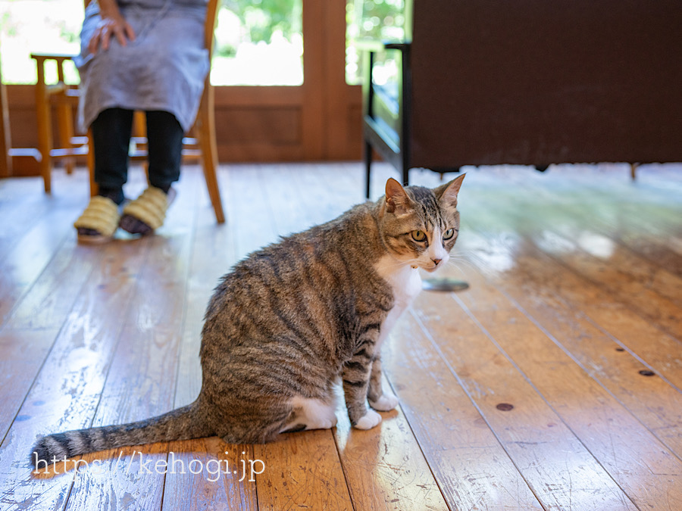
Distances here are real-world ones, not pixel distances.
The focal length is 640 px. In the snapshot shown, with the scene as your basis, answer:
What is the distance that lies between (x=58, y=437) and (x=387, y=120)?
6.41ft

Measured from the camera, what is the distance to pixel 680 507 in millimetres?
1126

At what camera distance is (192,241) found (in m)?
2.69

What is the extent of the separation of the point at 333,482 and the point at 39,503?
523 millimetres

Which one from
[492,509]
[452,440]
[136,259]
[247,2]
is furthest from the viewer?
[247,2]

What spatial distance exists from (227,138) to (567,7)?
2.74m

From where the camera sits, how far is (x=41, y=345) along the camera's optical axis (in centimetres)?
175

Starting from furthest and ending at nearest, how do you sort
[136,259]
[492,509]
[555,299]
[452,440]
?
[136,259], [555,299], [452,440], [492,509]

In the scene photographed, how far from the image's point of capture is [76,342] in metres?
1.77

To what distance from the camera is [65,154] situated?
355 cm

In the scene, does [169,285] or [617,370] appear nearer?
[617,370]

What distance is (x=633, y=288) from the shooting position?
2.19m

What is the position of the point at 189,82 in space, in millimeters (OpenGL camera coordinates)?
(-618, 706, -2611)

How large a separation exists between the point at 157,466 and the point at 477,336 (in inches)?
38.3

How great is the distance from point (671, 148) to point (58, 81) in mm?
3176

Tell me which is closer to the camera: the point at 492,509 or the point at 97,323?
the point at 492,509

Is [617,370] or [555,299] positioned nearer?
[617,370]

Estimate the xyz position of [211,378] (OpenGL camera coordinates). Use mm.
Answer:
(-258, -245, -1282)

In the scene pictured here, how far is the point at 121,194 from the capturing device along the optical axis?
2.78 m

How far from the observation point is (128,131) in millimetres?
2688

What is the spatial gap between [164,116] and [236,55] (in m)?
1.89

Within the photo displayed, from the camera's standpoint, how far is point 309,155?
15.1ft

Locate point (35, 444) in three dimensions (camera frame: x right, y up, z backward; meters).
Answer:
(-0.59, -0.37, -1.25)
